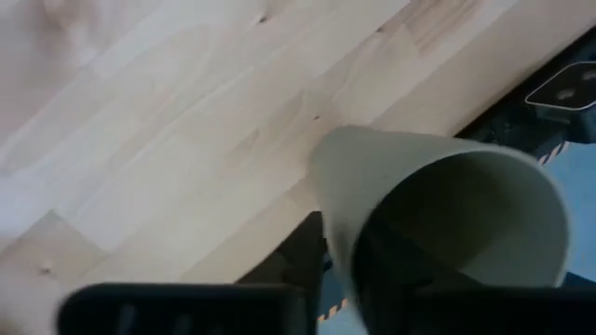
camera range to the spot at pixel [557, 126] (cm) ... 19
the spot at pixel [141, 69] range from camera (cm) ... 19
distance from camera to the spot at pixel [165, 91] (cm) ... 19
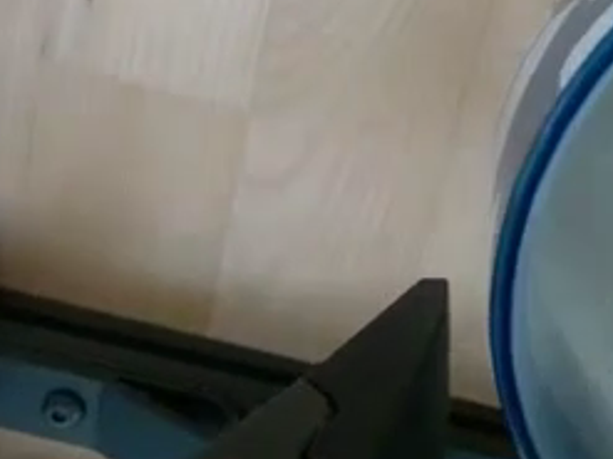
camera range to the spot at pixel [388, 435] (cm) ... 7
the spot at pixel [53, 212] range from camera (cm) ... 20
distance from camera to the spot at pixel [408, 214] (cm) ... 19
